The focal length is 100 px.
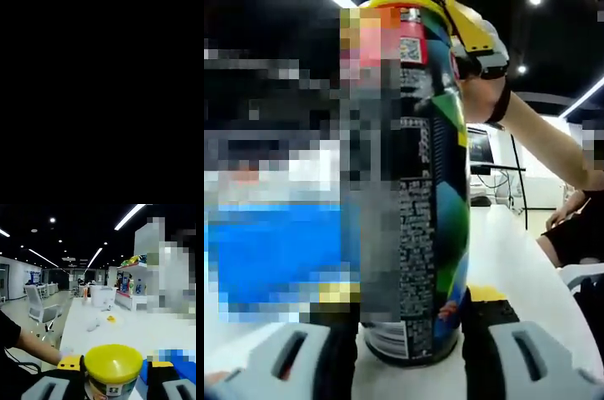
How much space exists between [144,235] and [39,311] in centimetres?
201.5

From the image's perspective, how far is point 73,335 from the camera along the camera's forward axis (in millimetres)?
551

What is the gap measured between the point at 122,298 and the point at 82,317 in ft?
2.115

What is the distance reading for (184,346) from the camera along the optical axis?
14.63 inches

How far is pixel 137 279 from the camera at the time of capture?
4.645ft

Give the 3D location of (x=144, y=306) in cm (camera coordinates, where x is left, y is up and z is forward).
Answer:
(-62.1, -6.2, 126.7)

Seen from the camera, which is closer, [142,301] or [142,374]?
[142,374]

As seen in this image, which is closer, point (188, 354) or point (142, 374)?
point (142, 374)

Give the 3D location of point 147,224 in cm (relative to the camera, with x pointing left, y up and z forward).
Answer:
(-71.1, 127.3, 115.4)

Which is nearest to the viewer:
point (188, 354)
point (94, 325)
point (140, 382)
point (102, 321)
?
point (140, 382)

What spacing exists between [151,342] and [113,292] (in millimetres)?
794

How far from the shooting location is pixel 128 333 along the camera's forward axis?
1.936 ft

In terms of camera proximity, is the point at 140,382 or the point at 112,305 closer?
the point at 140,382

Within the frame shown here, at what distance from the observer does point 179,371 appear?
22.3cm

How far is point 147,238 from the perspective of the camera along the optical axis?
121.0 cm

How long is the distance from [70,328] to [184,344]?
71.1 cm

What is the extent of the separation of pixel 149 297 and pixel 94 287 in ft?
2.134

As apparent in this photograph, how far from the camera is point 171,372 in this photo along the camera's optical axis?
0.052 meters

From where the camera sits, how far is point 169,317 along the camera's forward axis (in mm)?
856

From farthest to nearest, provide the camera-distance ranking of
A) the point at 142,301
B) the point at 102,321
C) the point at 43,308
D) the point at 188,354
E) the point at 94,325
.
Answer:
the point at 43,308 → the point at 142,301 → the point at 102,321 → the point at 94,325 → the point at 188,354

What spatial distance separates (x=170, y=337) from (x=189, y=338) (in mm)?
154

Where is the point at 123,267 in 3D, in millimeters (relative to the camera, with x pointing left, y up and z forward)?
(-357, 497, 1391)

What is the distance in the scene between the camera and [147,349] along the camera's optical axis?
16.22 inches
